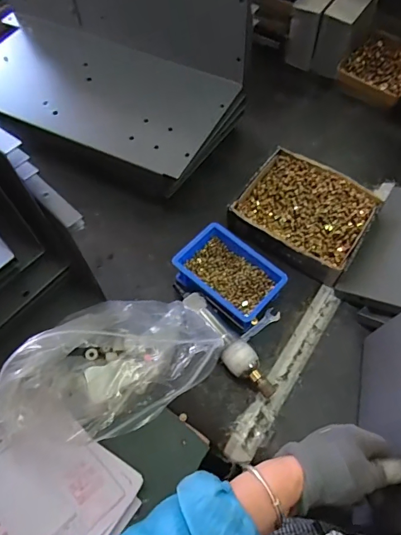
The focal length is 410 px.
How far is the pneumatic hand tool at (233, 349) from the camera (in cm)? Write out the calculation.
Opposite edges: (186, 294), (270, 396)
Actual size across the line of sight ≈ 18.8 cm
Size in pixels = √((270 − 186)² + (396 − 294)²) = 132 px
Depth = focal length × actual size ÷ size in pixels = 410 × 18.8 ÷ 132 = 58.4 cm
